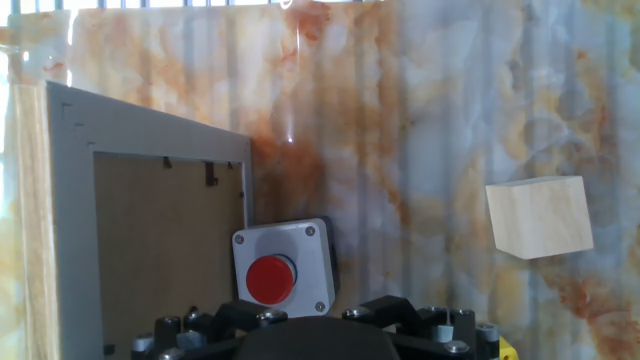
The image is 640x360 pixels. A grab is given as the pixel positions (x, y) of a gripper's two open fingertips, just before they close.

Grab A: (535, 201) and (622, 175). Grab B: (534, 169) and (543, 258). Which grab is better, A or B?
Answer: B

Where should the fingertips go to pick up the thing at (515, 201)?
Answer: [[527, 169], [544, 259]]

